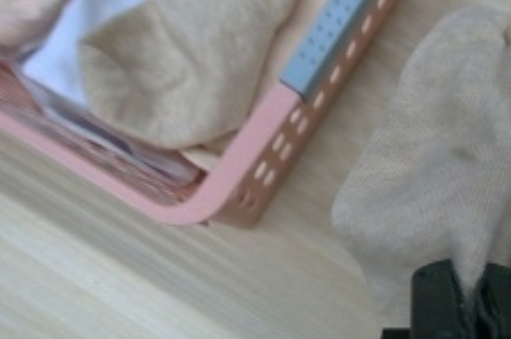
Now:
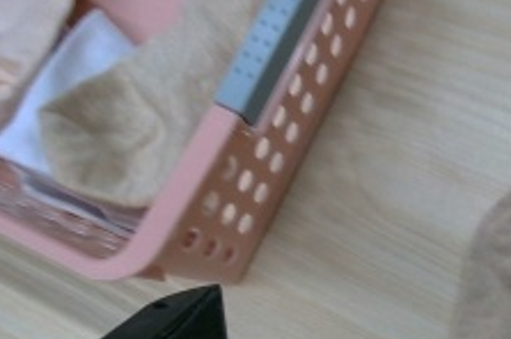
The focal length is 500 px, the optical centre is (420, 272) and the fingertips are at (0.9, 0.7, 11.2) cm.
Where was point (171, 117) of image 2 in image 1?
[205, 67]
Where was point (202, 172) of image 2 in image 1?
[265, 141]
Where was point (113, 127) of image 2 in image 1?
[141, 63]
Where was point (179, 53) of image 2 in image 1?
[215, 4]
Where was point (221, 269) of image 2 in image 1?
[243, 215]
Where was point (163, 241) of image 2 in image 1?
[227, 197]
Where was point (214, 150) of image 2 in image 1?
[276, 122]
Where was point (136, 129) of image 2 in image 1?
[163, 69]
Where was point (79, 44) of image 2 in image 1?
out of view
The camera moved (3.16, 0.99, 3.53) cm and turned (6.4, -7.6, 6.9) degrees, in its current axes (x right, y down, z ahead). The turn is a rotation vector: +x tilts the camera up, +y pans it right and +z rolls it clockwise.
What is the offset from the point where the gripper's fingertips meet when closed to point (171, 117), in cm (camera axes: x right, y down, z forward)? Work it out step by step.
Same point in image 1: (205, 67)
Lens distortion: small
With the camera's turn undone = (205, 67) rotated by (-6.4, 7.6, -6.9) degrees = (268, 158)
Disparity in x = 268 − 171 = 97 px
Pixels from centre = 268 − 420 = -152 px
Depth = (focal length × move right − pixels from centre × move ahead) / disparity = (500 × 3.16 − (-152) × 3.53) / 97 = (1580 − (-536.56)) / 97 = 2116.56 / 97 = 21.8 cm
Right of the camera = (x − centre x) × depth / focal length = (171 − 420) × 21.8 / 500 = -10.9 cm
Down from the camera = (y − centre y) × depth / focal length = (117 − 272) × 21.8 / 500 = -6.8 cm
Offset = (right, down, depth) − fingertips = (-10.9, -6.8, 21.8) − (0.9, 0.7, 11.2) = (-11.8, -7.5, 10.6) cm
Between the fingers? no
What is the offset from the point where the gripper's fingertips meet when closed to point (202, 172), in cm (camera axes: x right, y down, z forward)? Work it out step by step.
Same point in image 1: (265, 141)
Lens distortion: small
With the camera's turn undone = (265, 141) rotated by (-6.4, 7.6, -6.9) degrees = (327, 217)
Disparity in x = 327 − 202 = 125 px
Pixels from centre = 327 − 420 = -93 px
Depth = (focal length × move right − pixels from centre × move ahead) / disparity = (500 × 3.16 − (-93) × 3.53) / 125 = (1580 − (-328.29)) / 125 = 1908.29 / 125 = 15.3 cm
Right of the camera = (x − centre x) × depth / focal length = (202 − 420) × 15.3 / 500 = -6.7 cm
Down from the camera = (y − centre y) × depth / focal length = (172 − 272) × 15.3 / 500 = -3.1 cm
Offset = (right, down, depth) − fingertips = (-6.7, -3.1, 15.3) − (0.9, 0.7, 11.2) = (-7.6, -3.8, 4.1) cm
Between the fingers? no
